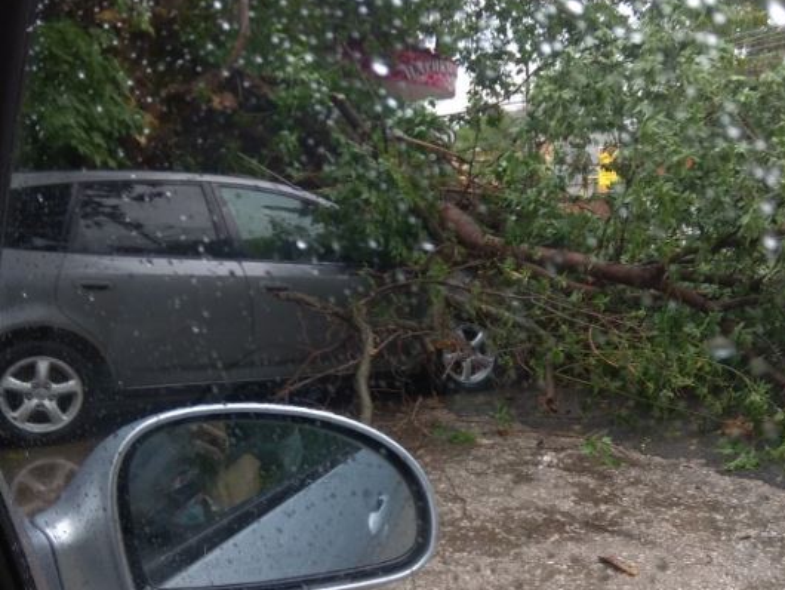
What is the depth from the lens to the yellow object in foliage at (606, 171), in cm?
573.4
